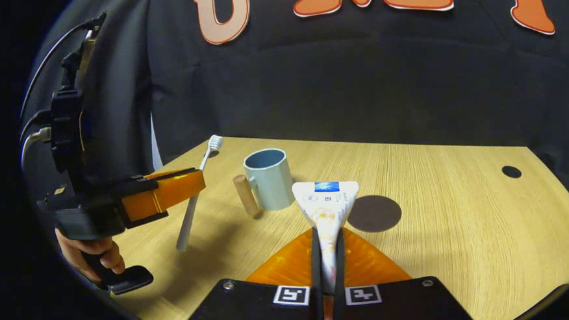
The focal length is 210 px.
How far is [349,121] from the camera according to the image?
488mm

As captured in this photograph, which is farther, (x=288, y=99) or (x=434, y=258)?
(x=288, y=99)

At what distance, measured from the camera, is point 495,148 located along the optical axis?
30.5 cm

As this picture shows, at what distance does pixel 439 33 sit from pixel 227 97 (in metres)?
0.635

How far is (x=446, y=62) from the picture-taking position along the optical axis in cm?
27.0

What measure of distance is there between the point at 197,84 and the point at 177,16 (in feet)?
1.153

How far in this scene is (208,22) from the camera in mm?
515

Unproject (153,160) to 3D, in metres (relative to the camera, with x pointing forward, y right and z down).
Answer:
(0.797, -0.591, 0.017)

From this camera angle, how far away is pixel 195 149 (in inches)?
26.67

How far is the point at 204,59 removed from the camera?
617mm

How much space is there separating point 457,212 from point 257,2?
677 mm

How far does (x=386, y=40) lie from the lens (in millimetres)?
313

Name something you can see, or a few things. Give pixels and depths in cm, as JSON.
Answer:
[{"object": "cup", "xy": [267, 176], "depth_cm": 29.6}, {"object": "desktop", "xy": [460, 213], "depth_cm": 21.8}, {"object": "toothpaste", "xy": [326, 203], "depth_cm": 14.3}, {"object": "coaster", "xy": [375, 213], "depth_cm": 27.9}]

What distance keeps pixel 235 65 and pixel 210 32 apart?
18.0 centimetres

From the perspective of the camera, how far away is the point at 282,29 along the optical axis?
415mm

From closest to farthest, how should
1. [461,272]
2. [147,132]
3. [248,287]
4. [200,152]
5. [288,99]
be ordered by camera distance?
[248,287] → [461,272] → [288,99] → [200,152] → [147,132]

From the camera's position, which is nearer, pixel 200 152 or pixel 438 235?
pixel 438 235

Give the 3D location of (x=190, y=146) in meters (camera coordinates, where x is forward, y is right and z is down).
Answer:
(0.793, -0.388, -0.053)
